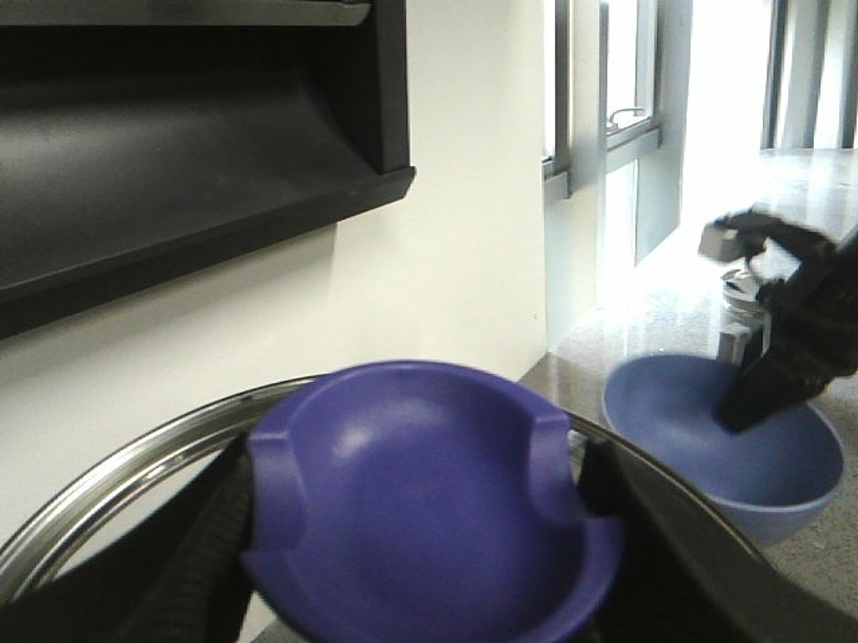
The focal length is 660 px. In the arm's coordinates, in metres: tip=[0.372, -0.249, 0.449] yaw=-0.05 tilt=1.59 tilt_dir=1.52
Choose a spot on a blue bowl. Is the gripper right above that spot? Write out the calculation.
Blue bowl: at (772, 474)
Going straight down, the gripper lands at: (427, 482)
Error right in the image ≈ 0.200 m
Error up in the image ≈ 0.263 m
Image right, in the arm's axes = (cos(yaw), sin(yaw)) = (cos(-0.05), sin(-0.05)) = (0.999, -0.050)
Image up, in the arm's axes = (-sin(yaw), cos(yaw)) = (0.050, 0.999)
Move = error right × image right + error up × image up = 0.200 × (0.999, -0.050) + 0.263 × (0.050, 0.999) = (0.213, 0.253) m
New position = tip + move = (0.372, -0.249) + (0.213, 0.253) = (0.585, 0.004) m
Distance to move = √(0.213² + 0.253²) = 0.331 m
Lined up (within 0.02 m)? 0.331 ≥ 0.02, so no
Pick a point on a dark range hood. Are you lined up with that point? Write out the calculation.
Dark range hood: at (189, 134)
Going straight down, the gripper lands at: (427, 482)
Error right in the image ≈ -0.122 m
Error up in the image ≈ 0.269 m
Image right, in the arm's axes = (cos(yaw), sin(yaw)) = (cos(-0.05), sin(-0.05)) = (0.999, -0.050)
Image up, in the arm's axes = (-sin(yaw), cos(yaw)) = (0.050, 0.999)
Move = error right × image right + error up × image up = -0.122 × (0.999, -0.050) + 0.269 × (0.050, 0.999) = (-0.108, 0.275) m
New position = tip + move = (0.372, -0.249) + (-0.108, 0.275) = (0.264, 0.026) m
Distance to move = √((-0.108)² + 0.275²) = 0.295 m
Lined up (within 0.02 m)? 0.295 ≥ 0.02, so no
